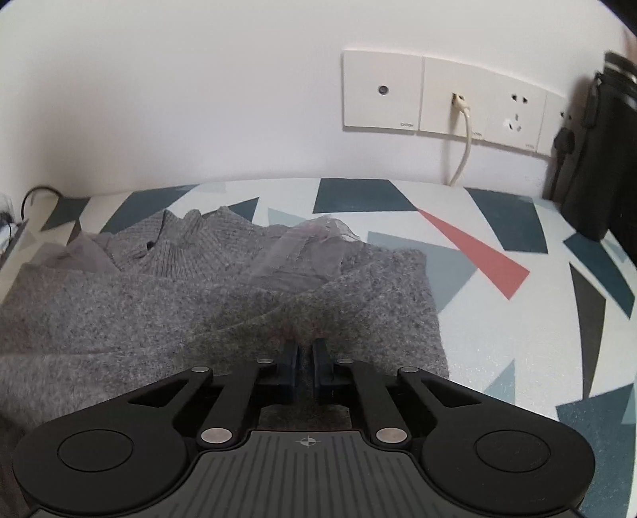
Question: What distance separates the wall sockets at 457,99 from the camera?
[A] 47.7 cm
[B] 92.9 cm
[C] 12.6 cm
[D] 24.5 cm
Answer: D

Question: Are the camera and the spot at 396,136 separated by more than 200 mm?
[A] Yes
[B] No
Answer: A

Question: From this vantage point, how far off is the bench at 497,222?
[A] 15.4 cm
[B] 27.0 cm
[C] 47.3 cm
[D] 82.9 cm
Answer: B

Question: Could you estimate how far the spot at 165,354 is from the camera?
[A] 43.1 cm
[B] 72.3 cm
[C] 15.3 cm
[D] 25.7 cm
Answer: C

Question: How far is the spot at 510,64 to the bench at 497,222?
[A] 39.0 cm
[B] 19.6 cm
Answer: B

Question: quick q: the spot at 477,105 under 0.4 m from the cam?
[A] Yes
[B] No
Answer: A

